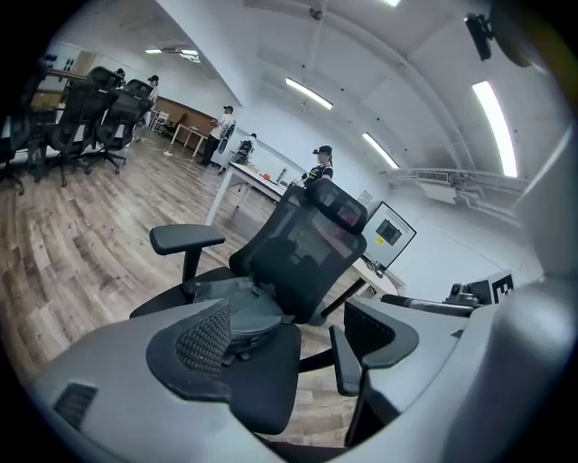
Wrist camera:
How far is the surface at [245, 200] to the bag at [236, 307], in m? Approximately 2.96 m
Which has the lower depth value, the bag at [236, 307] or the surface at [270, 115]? The bag at [236, 307]
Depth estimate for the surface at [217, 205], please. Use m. Approximately 1.34 m
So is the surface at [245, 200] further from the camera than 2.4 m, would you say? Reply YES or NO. YES
